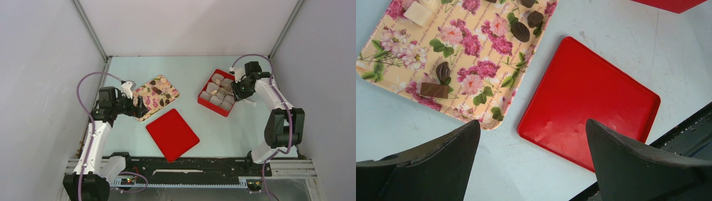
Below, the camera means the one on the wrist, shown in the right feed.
Measure the gap from the fingertips to the red lid located at column 591, row 109.
About 22.2 centimeters

How far away along the pointing direction is the flower-print tray located at column 461, row 55 from the gripper fingertips?
About 15.7 centimeters

Which way should the end effector shift to line up with the flower-print tray located at column 461, row 55, left or right?
Left

